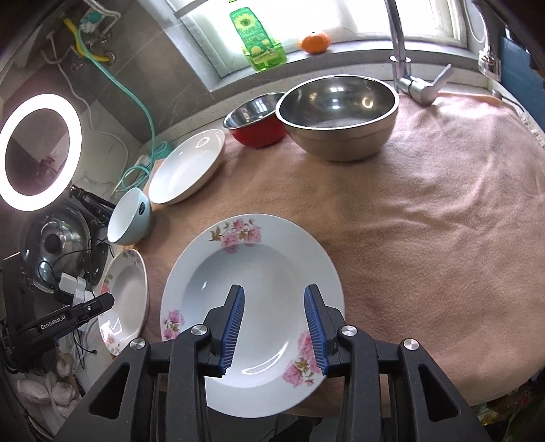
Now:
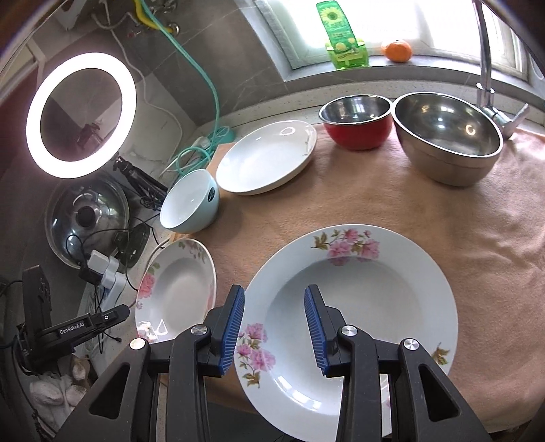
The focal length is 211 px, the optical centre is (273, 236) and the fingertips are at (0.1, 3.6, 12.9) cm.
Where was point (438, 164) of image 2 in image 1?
[324, 144]
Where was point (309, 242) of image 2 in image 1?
[207, 236]
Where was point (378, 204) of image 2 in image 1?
[272, 193]
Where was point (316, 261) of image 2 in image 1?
[214, 252]
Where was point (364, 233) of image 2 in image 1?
[249, 221]
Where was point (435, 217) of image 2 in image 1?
[327, 195]
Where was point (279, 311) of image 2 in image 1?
[192, 298]
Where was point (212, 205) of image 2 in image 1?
[144, 217]
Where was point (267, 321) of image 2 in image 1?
[183, 307]
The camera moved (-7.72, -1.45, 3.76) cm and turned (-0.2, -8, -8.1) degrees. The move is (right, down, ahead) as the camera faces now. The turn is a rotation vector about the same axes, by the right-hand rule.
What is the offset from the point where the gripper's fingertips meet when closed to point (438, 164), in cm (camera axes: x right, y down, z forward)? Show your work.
In image 1: (324, 144)
Lens distortion: too large to triangulate
Depth by eye: about 14.9 cm
Right of the camera: about 16.0 cm
Down from the camera: about -7.0 cm
Offset = (right, down, depth) - fingertips = (16.0, -7.0, 14.9) - (0.1, 3.6, 12.9) = (15.9, -10.6, 2.0) cm
Is that point where the fingertips would close? no
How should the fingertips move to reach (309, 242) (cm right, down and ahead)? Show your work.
In image 1: (207, 236)
Lens distortion: small
Without the rotation = (207, 236) rotated by (0.2, 8, 8.1) degrees = (239, 228)
Shift in x = 239 - 309 = -70 px
Pixels from centre = 239 - 273 = -34 px
Depth = (focal length * move right - pixels from centre * move ahead) / shift = (211 * (-7.72) - (-34) * 3.76) / (-70) = (-1628.92 - (-127.84)) / (-70) = -1501.08 / (-70) = 21.4 cm
Right of the camera = (x - centre x) * depth / focal length = (309 - 273) * 21.4 / 211 = 3.7 cm
Down from the camera = (y - centre y) * depth / focal length = (242 - 236) * 21.4 / 211 = 0.6 cm
Offset = (right, down, depth) - fingertips = (3.7, 0.6, 21.4) - (0.1, 3.6, 12.9) = (3.6, -3.0, 8.5) cm
Is that point where the fingertips would close? no
